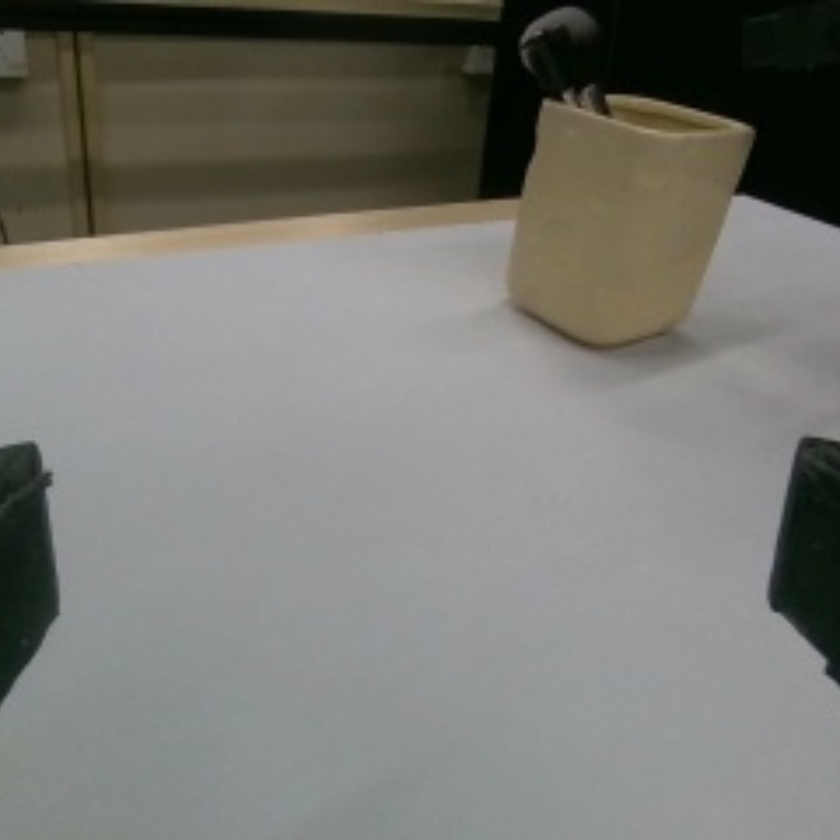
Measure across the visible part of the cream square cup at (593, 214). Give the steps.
Physical span ≈ 9.6 cm
Opposite edges: (523, 197), (713, 245)
Span in the image = √((713 − 523)² + (245 − 197)²) = 196 px
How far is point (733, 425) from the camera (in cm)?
33.7
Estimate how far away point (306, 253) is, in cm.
46.5
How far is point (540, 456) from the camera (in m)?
0.302
